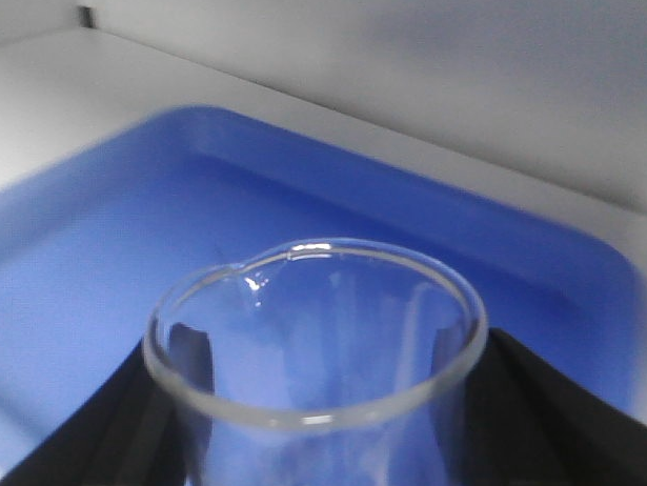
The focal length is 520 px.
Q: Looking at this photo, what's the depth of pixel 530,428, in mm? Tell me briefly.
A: The camera is separated from pixel 530,428 by 80 mm.
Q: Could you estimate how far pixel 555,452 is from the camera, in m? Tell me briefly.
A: The camera is separated from pixel 555,452 by 0.076 m.
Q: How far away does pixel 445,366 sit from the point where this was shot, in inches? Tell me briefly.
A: The distance from the camera to pixel 445,366 is 3.7 in.
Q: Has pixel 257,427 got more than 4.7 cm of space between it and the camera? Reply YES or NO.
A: YES.
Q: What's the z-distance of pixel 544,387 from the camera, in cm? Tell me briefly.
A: Along the camera's viewing axis, pixel 544,387 is 8.0 cm out.
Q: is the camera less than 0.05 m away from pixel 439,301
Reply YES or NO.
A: NO.
